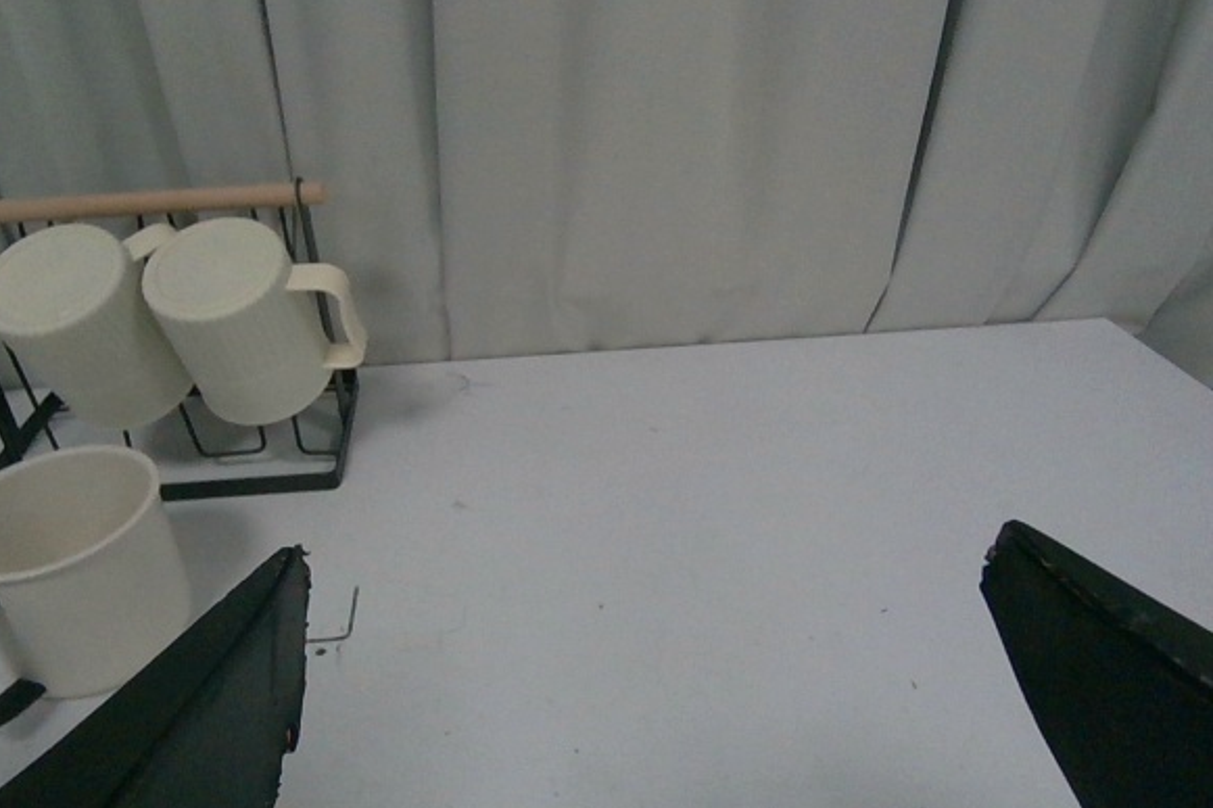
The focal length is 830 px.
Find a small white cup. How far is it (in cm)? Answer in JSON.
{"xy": [232, 303], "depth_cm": 42.6}
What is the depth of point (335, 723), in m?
0.380
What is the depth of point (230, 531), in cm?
49.3
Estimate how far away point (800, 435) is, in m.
0.570
